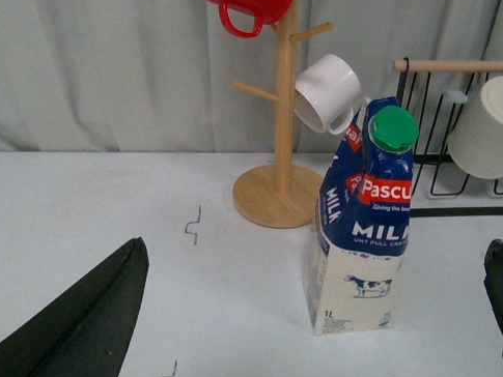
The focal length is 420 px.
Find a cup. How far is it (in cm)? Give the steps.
Position in the image: (329, 86)
Endpoints: (302, 122), (353, 71)
Size in the image = sqrt((353 - 302)^2 + (122 - 71)^2) = 72 px
Physical size ≈ 8.4 cm
Distance from the camera = focal length * physical size / size in the image = 420 * 8.4 / 72 = 49.0 cm
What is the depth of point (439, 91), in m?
0.55
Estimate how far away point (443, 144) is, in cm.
56.5
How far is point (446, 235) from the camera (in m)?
0.48
